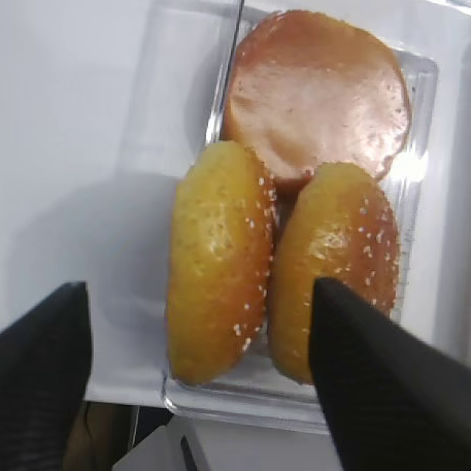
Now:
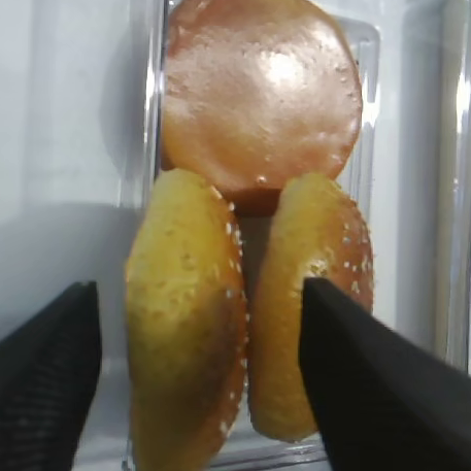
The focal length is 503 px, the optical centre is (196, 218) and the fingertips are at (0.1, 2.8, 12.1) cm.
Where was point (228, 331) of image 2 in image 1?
[249, 252]
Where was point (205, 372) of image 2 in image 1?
[225, 276]
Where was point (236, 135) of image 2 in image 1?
[290, 132]
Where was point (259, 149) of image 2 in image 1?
[309, 146]
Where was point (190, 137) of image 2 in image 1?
[250, 128]
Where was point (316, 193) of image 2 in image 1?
[345, 173]
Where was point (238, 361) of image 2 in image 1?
[256, 284]
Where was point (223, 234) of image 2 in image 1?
[255, 183]
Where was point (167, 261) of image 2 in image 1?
[206, 187]
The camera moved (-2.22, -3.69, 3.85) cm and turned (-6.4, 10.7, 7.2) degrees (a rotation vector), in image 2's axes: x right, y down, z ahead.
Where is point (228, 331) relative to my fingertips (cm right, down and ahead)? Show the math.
In image 1: (249, 252)
Lens distortion: small
Corrected for the turn = (249, 252) rotated by (6.4, -10.7, -7.2) degrees = (155, 195)
Parallax in y = 195 - 331 = -136 px
Pixels from centre = 195 - 218 = -23 px
Depth = (focal length * move down - pixels from centre * move ahead) / parallax = (503 * (-3.69) - (-23) * 3.85) / (-136) = (-1856.07 - (-88.55)) / (-136) = -1767.52 / (-136) = 13.0 cm
Right of the camera = (x - centre x) * depth / focal length = (228 - 196) * 13.0 / 503 = 0.8 cm
Down from the camera = (y - centre y) * depth / focal length = (331 - 218) * 13.0 / 503 = 2.9 cm
From the fingertips = (right, down, depth) - fingertips = (0.8, 2.9, 13.0) - (0.1, 2.8, 12.1) = (0.7, 0.1, 0.9) cm
Between the fingers? maybe
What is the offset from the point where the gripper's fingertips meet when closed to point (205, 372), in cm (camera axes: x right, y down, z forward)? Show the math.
In image 1: (225, 276)
Lens distortion: small
Corrected for the turn = (225, 276) rotated by (6.4, -10.7, -7.2) degrees = (134, 222)
Parallax in y = 222 - 372 = -150 px
Pixels from centre = 222 - 218 = 4 px
Depth = (focal length * move down - pixels from centre * move ahead) / parallax = (503 * (-3.69) - 4 * 3.85) / (-150) = (-1856.07 - 15.4) / (-150) = -1871.47 / (-150) = 12.5 cm
Right of the camera = (x - centre x) * depth / focal length = (205 - 196) * 12.5 / 503 = 0.2 cm
Down from the camera = (y - centre y) * depth / focal length = (372 - 218) * 12.5 / 503 = 3.8 cm
From the fingertips = (right, down, depth) - fingertips = (0.2, 3.8, 12.5) - (0.1, 2.8, 12.1) = (0.1, 1.0, 0.4) cm
Between the fingers? maybe
